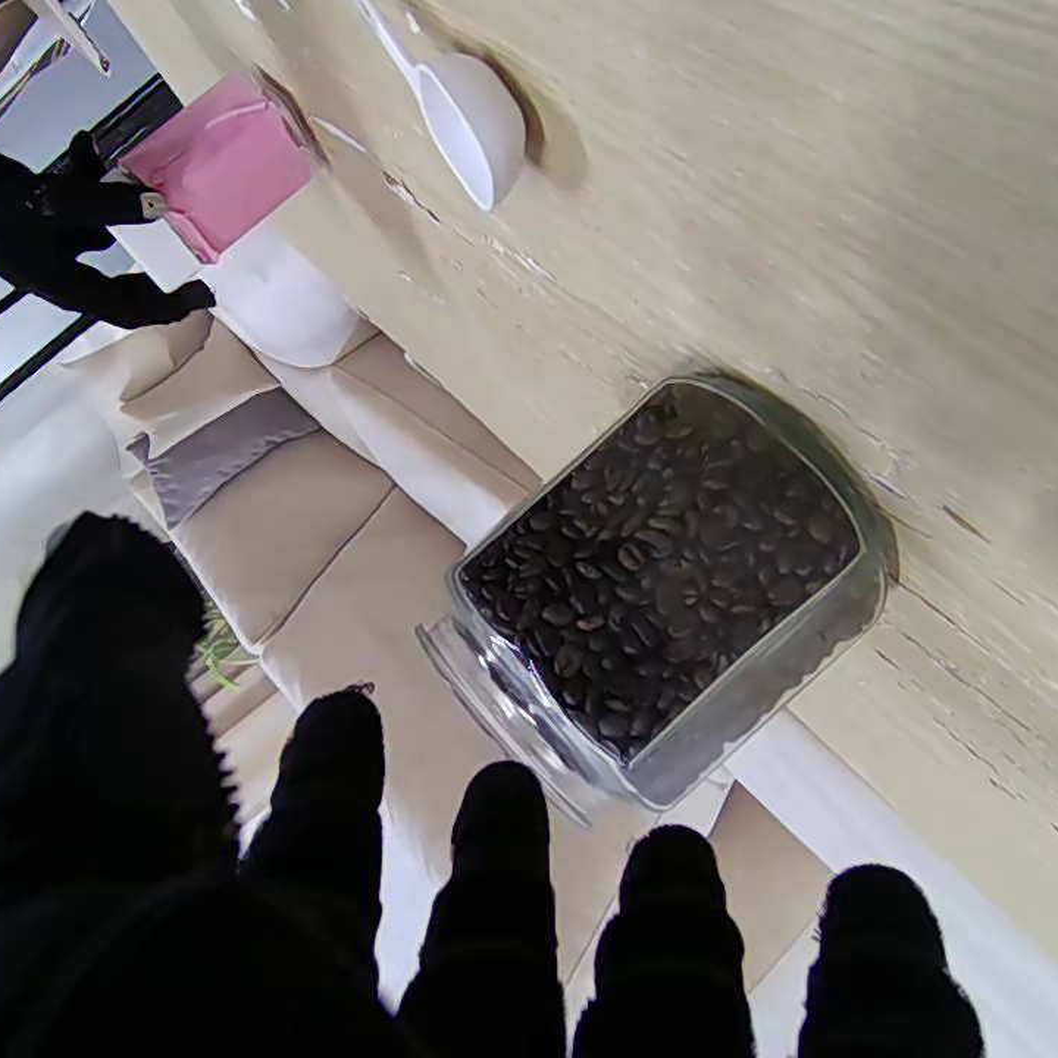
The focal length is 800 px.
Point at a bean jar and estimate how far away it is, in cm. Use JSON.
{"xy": [675, 585], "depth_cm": 24.9}
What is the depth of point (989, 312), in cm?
16.1
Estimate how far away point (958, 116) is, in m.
0.133
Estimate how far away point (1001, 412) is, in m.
0.181
